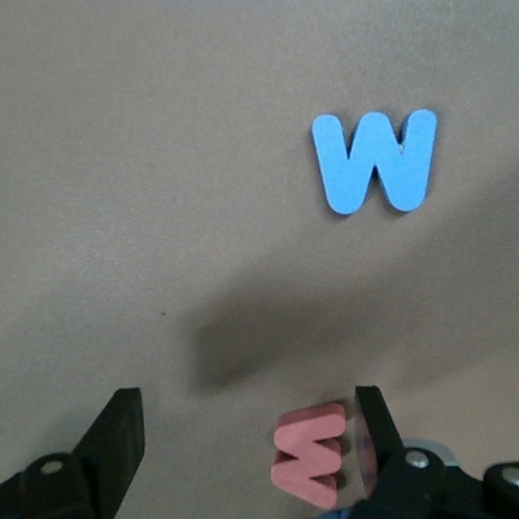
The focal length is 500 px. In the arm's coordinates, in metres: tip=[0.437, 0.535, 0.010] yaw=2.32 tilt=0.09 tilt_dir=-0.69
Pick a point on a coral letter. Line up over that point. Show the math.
Coral letter: at (308, 456)
Spot straight below the gripper: (254, 382)
Gap right in the picture ≈ 0.019 m
Gap up in the picture ≈ -0.023 m
Picture right, in the arm's axes = (cos(yaw), sin(yaw)) = (cos(2.32), sin(2.32)) = (-0.681, 0.732)
Picture up, in the arm's axes = (-sin(yaw), cos(yaw)) = (-0.732, -0.681)
Move = gap right · picture right + gap up · picture up = 0.019 · (-0.681, 0.732) + (-0.023) · (-0.732, -0.681) = (0.004, 0.030) m
Goal = tip + move = (0.437, 0.535) + (0.004, 0.030) = (0.441, 0.565) m
Distance to move = √(0.004² + 0.030²) = 0.030 m
Lined up already (within 0.02 m)? 0.030 ≥ 0.02, so no
